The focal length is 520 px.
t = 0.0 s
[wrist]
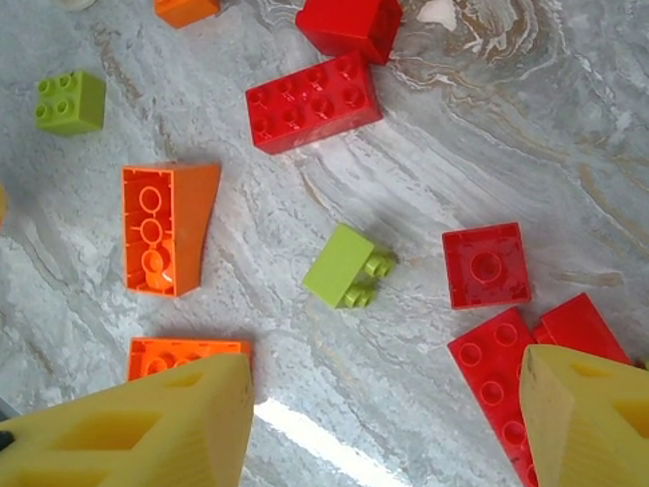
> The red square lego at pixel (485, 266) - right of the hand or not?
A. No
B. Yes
B
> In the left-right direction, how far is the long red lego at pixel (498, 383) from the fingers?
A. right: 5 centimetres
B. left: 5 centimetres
A
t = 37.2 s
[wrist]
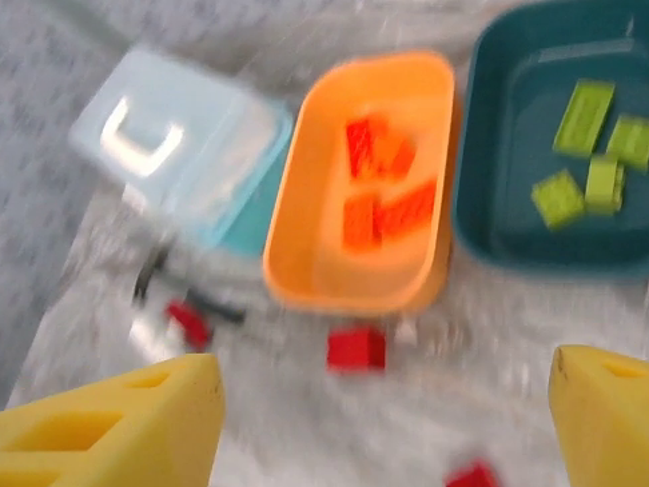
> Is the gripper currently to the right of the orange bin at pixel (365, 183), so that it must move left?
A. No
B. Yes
B
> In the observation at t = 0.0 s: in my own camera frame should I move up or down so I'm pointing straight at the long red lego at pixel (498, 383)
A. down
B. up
A
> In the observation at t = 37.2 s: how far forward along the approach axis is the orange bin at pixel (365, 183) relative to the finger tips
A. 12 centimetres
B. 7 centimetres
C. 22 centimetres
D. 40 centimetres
D
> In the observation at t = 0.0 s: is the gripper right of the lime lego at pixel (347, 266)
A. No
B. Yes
B
